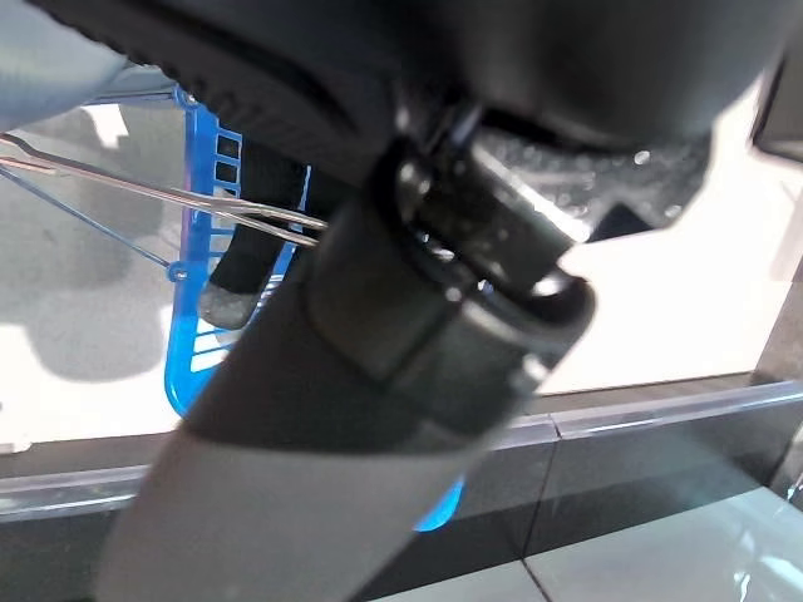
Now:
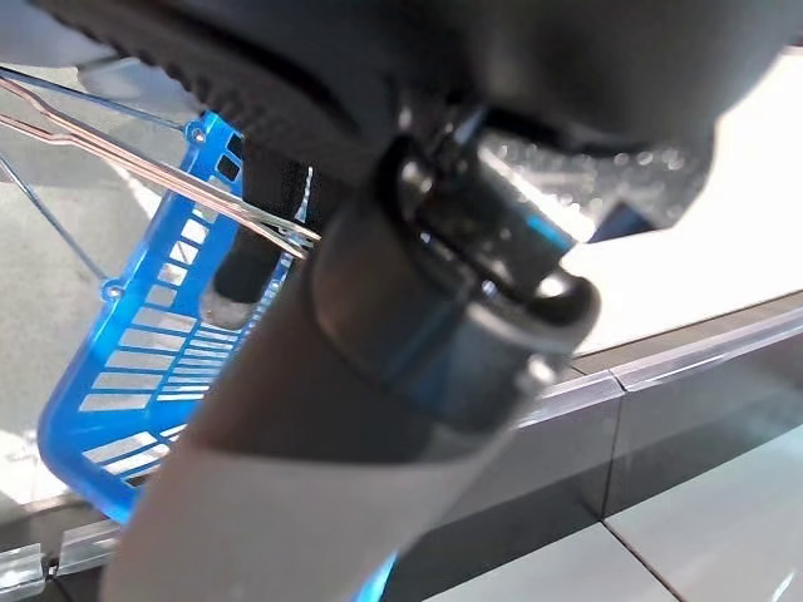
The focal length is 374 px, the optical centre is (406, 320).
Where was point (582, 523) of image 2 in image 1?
[503, 558]
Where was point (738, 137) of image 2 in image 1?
[707, 220]
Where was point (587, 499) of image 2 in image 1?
[513, 536]
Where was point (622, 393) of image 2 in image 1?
[557, 439]
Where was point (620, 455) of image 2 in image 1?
[548, 498]
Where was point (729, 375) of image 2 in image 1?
[662, 439]
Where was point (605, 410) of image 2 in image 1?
[538, 453]
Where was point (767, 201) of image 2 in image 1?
[727, 283]
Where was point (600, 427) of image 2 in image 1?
[532, 467]
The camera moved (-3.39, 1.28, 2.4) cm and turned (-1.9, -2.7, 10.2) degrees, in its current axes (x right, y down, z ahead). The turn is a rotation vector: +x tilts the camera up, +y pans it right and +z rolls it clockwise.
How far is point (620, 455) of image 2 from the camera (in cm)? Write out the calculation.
In image 1: (548, 498)
Lens distortion: small
Corrected for the turn = (548, 498) rotated by (1.9, 2.7, -10.2) degrees = (595, 457)
Disparity in x = 595 - 620 = -25 px
Pixels from centre = 595 - 406 = 189 px
Depth = (focal length · move right - pixels from centre · move ahead) / disparity = (374 · (-3.39) - 189 · 2.4) / (-25) = (-1267.86 - 453.6) / (-25) = -1721.46 / (-25) = 68.9 cm
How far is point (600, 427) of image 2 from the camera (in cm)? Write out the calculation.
In image 1: (532, 467)
Lens distortion: small
Corrected for the turn = (532, 467) rotated by (1.9, 2.7, -10.2) degrees = (574, 429)
Disparity in x = 574 - 600 = -26 px
Pixels from centre = 574 - 406 = 168 px
Depth = (focal length · move right - pixels from centre · move ahead) / disparity = (374 · (-3.39) - 168 · 2.4) / (-26) = (-1267.86 - 403.2) / (-26) = -1671.06 / (-26) = 64.3 cm
